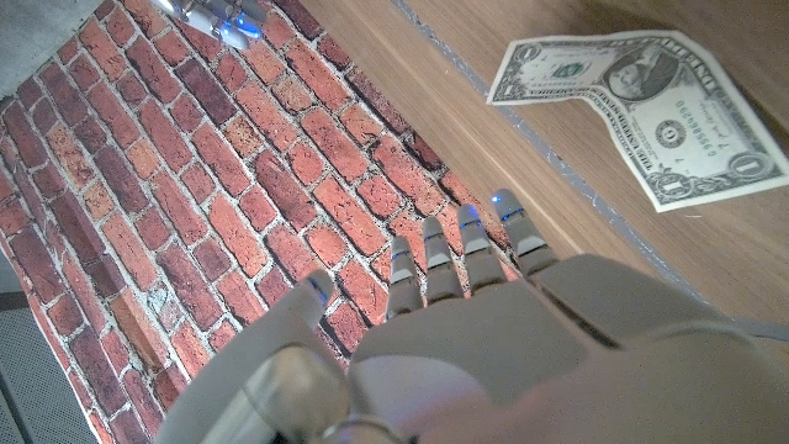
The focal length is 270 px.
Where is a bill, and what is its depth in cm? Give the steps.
Position in the image: (641, 105)
Opposite edges: (622, 155), (694, 42)
Apparent size = sqrt((694 - 622)**2 + (155 - 42)**2) = 134 px
Real size ~ 7.4 cm
Distance from the camera = focal length * real size / apparent size = 270 * 7.4 / 134 = 14.9 cm
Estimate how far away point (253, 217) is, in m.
0.561
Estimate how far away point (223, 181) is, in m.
0.581
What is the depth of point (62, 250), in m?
0.609
